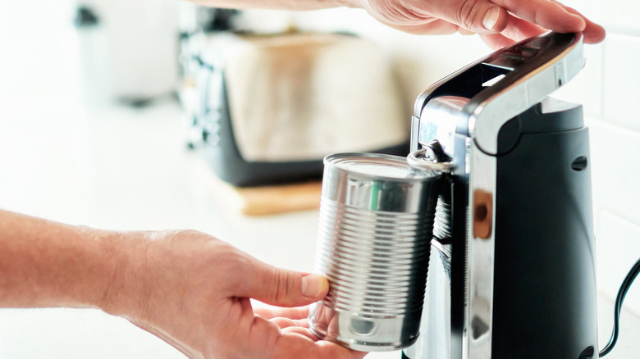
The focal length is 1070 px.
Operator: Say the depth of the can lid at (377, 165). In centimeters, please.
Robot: 69.8cm
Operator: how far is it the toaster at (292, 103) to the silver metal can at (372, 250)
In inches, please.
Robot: 27.7in
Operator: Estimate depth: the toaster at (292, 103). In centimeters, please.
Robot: 132.4cm
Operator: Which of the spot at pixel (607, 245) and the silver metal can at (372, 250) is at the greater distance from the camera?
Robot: The spot at pixel (607, 245)
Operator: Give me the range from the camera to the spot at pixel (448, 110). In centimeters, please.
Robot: 66.5cm
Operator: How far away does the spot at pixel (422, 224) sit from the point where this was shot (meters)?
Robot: 0.647m
